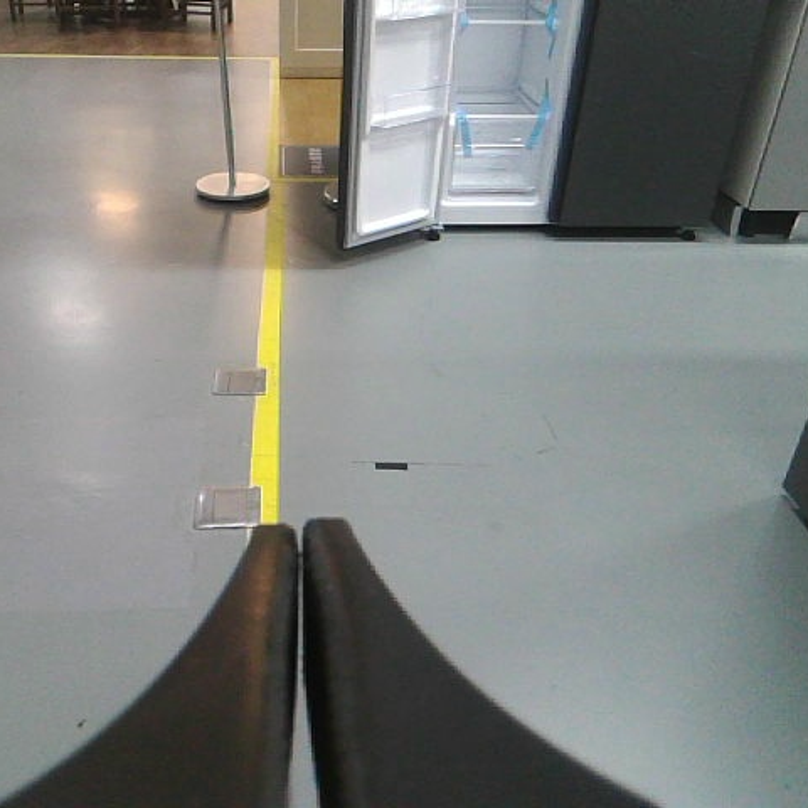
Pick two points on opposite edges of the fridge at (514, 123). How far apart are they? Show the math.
Actual span ≈ 117.2 cm
Opposite edges: (342, 123), (734, 123)
Apparent span = 734 - 342 = 392 px
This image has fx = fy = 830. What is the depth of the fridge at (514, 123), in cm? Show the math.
Depth = focal length × actual span / apparent span = 830 × 117.2 / 392 = 248.2 cm
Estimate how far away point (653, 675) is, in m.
1.184
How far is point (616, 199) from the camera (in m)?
2.561
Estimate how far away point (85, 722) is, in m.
1.113
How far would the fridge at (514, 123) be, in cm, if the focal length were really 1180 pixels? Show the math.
Depth = focal length × actual span / apparent span = 1180 × 117.2 / 392 = 352.8 cm
